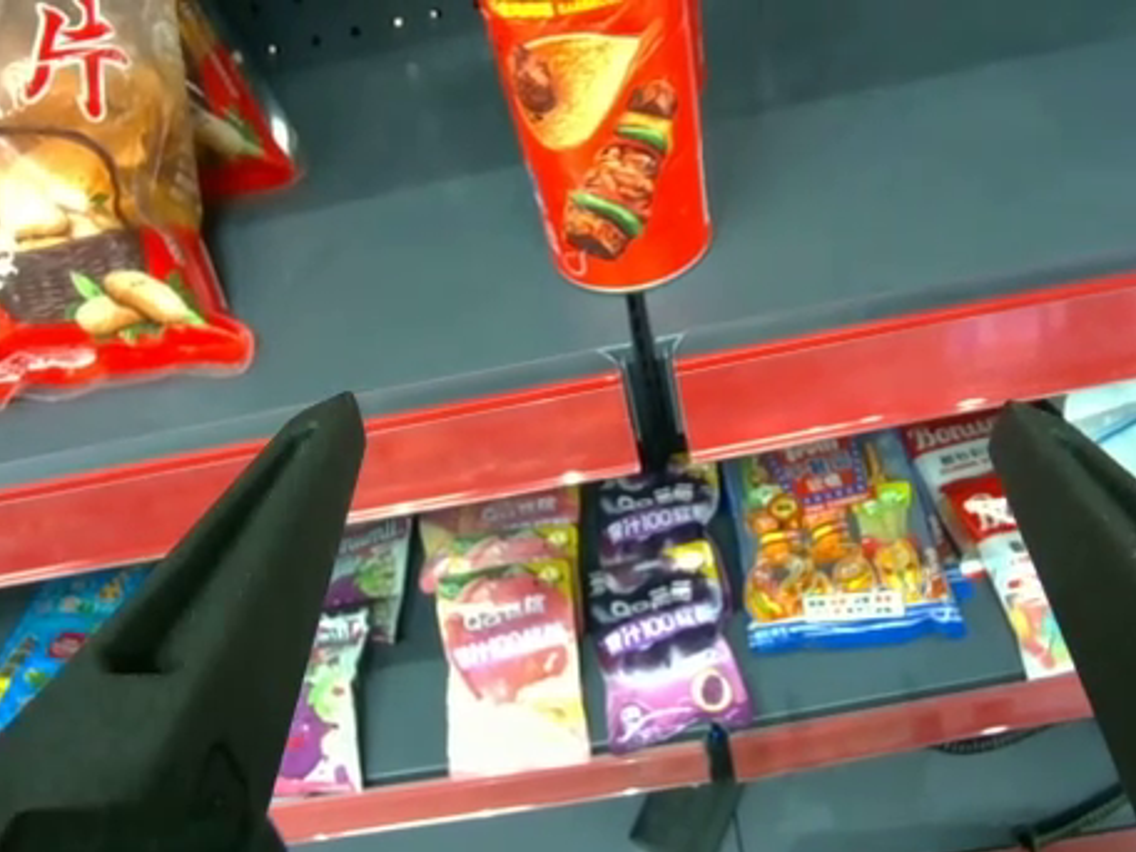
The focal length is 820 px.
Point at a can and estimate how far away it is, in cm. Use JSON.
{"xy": [599, 58], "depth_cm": 25.1}
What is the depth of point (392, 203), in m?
0.387
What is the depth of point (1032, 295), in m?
0.288
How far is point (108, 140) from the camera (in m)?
0.333
